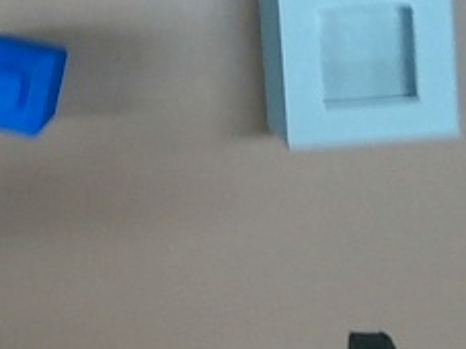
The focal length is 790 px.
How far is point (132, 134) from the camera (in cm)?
49.0
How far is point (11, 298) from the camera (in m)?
0.489
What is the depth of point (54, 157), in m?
0.490
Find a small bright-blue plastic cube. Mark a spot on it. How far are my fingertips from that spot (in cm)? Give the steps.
Where the fingertips would meet: pixel (121, 330), depth ≈ 15.5 cm
Small bright-blue plastic cube: pixel (13, 76), depth ≈ 43.2 cm
Forward = object depth - fingertip depth = 43.2 - 15.5 = 27.7 cm
Right of the fingertips ≈ -7.6 cm
Down from the fingertips ≈ -4.3 cm
Distance = √(forward² + right² + down²) = √(27.7² + (-7.6)² + (-4.3)²) = 29.0 cm
